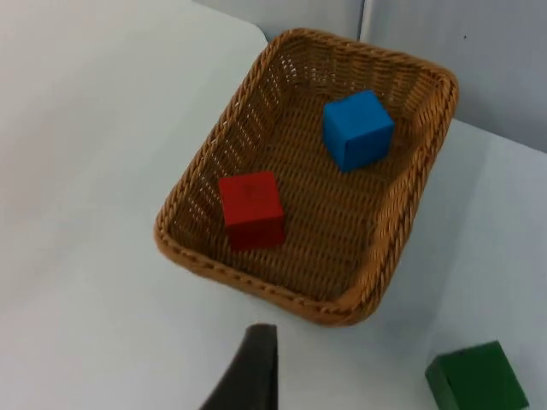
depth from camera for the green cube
Around 37.3 cm
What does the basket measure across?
Around 19.7 cm
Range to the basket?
Around 47.0 cm
